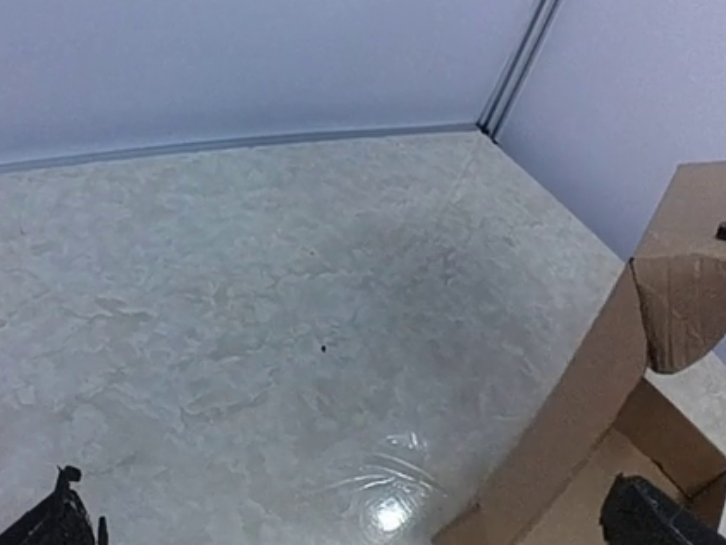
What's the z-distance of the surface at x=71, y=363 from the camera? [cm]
Approximately 42.3 cm.
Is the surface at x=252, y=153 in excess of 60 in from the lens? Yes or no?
no
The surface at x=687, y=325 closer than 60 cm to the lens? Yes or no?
yes
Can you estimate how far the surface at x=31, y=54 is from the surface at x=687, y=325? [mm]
Just about 589 mm.
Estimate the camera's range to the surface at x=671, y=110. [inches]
Estimated at 30.7 in.
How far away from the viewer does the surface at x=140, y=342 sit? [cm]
Around 46.1 cm.
